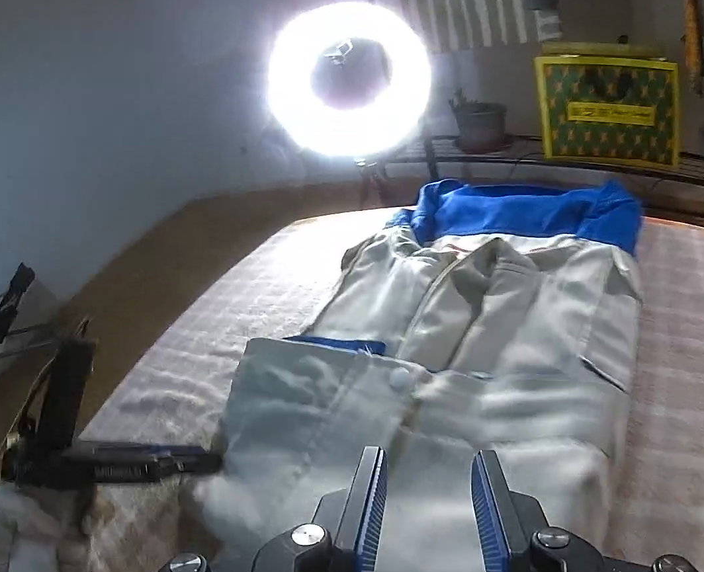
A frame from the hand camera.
Tell me the distance from the viewpoint to the point at (341, 118). Answer in inches. Digits only. Answer: 27.1
Where along the depth axis is the point at (108, 164), counting from the camera, in inches? Digits only. Answer: 78.9
Check if the point at (329, 535) is closer to camera than the point at (123, 225). Answer: yes
Which one is less deep in the scene, the point at (296, 553) or the point at (79, 254)? Answer: point at (296, 553)
What's the distance from my viewpoint to the point at (652, 368), in inches? Digits only. Answer: 9.6
